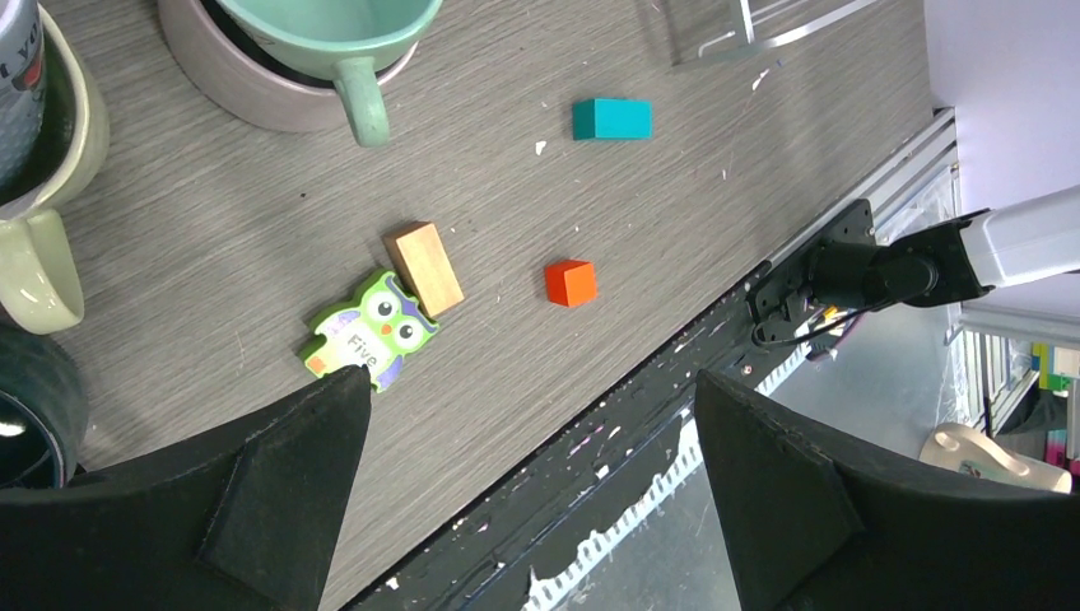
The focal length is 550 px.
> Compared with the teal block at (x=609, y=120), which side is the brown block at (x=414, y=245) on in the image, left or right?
Left
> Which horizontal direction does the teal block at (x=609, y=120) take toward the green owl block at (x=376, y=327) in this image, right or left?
Left
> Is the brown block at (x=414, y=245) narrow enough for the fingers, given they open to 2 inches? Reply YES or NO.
YES
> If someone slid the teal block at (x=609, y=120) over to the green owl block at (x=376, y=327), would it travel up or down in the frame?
Down
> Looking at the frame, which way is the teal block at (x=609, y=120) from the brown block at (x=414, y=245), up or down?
Up
